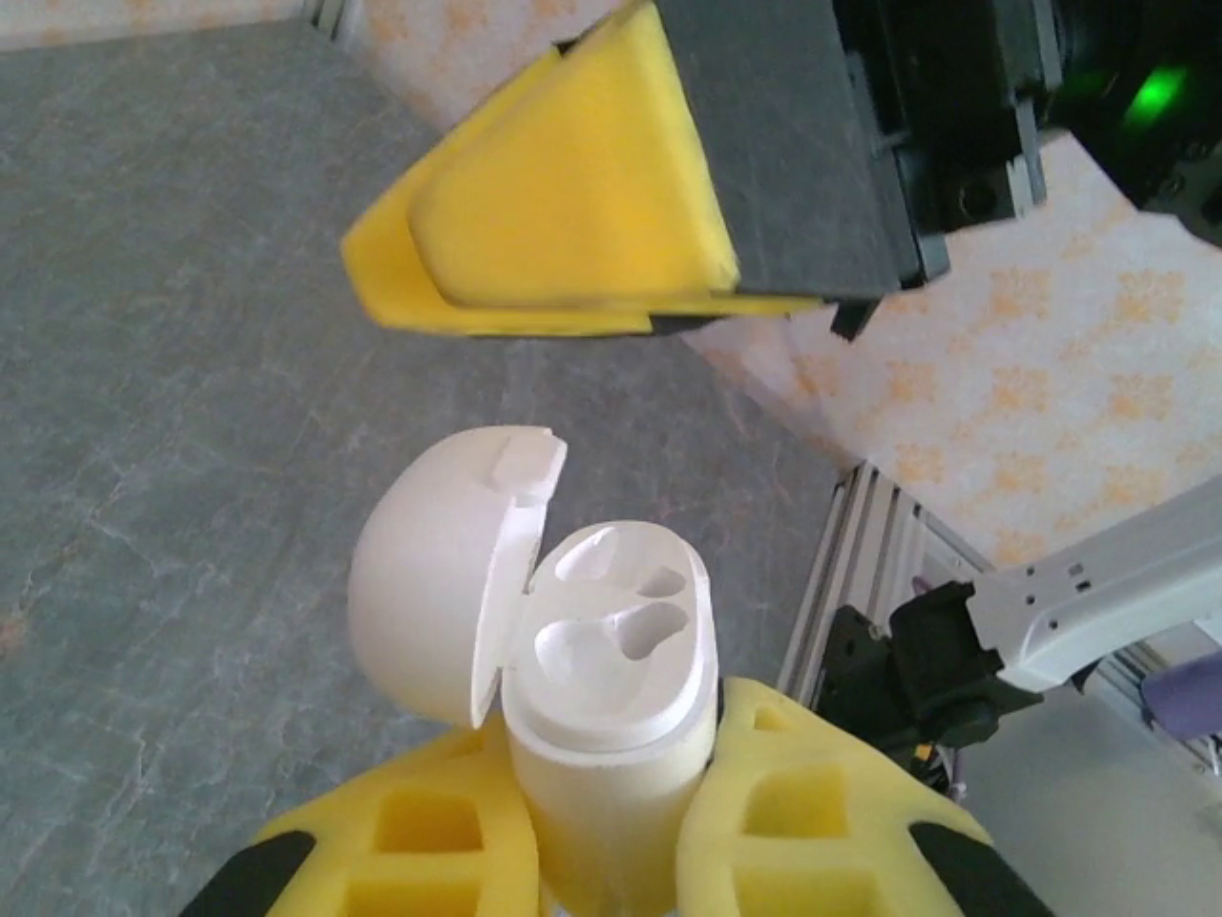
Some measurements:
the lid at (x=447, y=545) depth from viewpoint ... 7.0cm
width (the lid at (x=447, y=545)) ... 1.8cm
